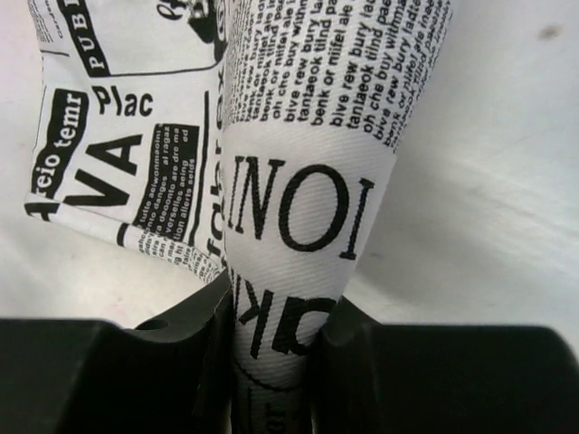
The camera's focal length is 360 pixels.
* **depth to the spot at pixel [130, 228]:** 230 mm
* **the spot at pixel [295, 360] distance to camera:** 85 mm
* **estimated depth of the spot at pixel [565, 61]:** 169 mm
* **d(the spot at pixel [397, 33], the spot at pixel [565, 61]):** 147 mm
